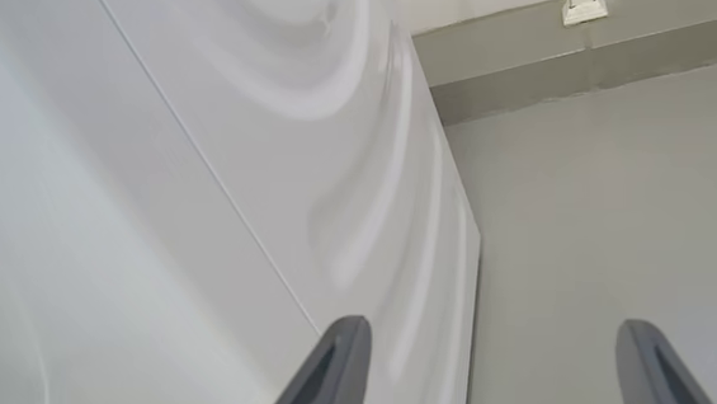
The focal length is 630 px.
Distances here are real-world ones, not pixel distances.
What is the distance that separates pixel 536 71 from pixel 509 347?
397mm

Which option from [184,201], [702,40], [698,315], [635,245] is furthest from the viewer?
[702,40]

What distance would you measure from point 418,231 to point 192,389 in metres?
0.223

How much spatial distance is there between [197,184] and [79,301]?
5.8cm

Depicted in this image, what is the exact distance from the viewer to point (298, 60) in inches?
13.04

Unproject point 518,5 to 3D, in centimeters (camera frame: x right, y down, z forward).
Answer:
(22.8, -28.0, 88.6)

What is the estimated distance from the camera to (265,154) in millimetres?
286

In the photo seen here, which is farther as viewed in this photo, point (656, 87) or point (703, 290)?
point (656, 87)

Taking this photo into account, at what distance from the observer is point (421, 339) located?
0.423 meters

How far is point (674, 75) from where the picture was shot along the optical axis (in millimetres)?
723

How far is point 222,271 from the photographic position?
24.8cm

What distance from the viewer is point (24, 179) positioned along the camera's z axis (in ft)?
0.693

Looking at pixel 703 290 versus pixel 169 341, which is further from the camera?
pixel 703 290

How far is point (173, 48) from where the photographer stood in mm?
243

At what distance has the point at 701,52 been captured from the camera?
714 mm

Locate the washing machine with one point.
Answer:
(170,97)

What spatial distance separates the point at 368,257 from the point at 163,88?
16.5 centimetres

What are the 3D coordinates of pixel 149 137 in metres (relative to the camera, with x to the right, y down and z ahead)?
(-0.068, -0.021, 0.226)
